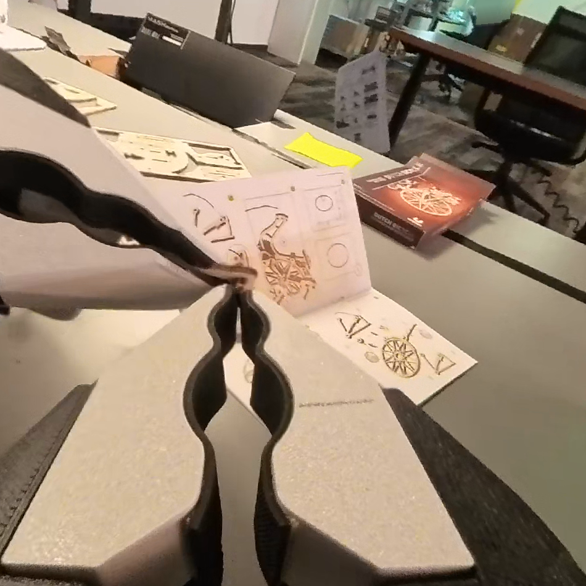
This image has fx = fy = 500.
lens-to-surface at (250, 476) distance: 0.200 metres
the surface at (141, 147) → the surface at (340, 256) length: 0.228 metres
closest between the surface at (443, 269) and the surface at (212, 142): The surface at (443, 269)
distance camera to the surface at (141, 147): 0.454 metres
